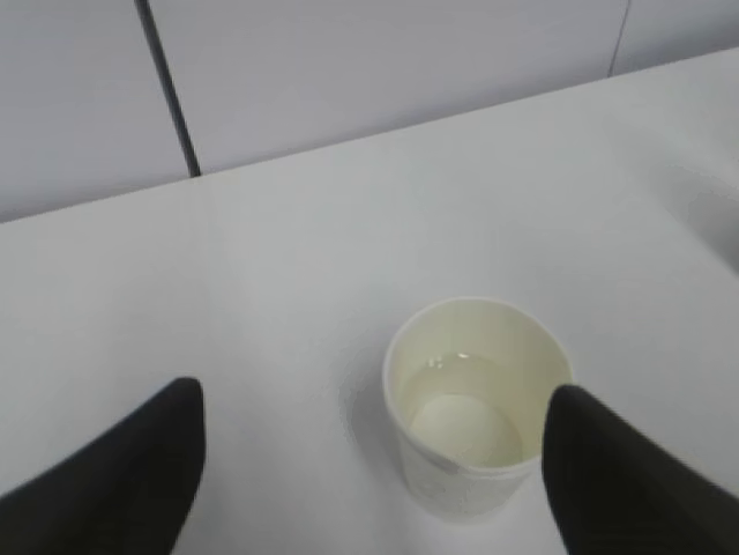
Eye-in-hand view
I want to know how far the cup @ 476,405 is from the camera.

29.0 centimeters

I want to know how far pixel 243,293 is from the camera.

35.1 centimeters

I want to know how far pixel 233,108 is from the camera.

42.4 centimeters

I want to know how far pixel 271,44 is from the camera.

40.2 centimeters

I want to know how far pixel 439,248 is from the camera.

37.8 centimeters

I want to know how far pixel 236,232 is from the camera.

39.0 centimeters

